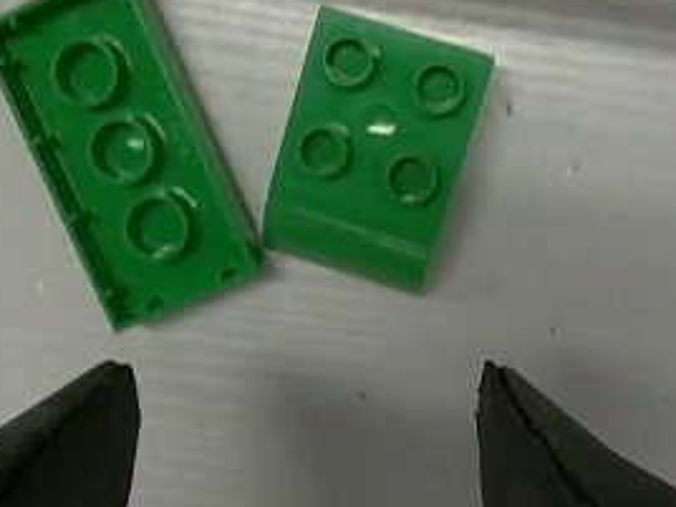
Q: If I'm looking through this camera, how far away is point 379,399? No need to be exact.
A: Approximately 20 cm.
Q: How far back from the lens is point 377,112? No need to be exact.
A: 17 cm.
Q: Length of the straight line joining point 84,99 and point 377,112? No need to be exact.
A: Close to 6 cm.
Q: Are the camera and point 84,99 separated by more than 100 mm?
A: Yes
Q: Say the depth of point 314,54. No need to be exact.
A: It's 17 cm away.
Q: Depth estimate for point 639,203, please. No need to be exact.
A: Depth: 19 cm.
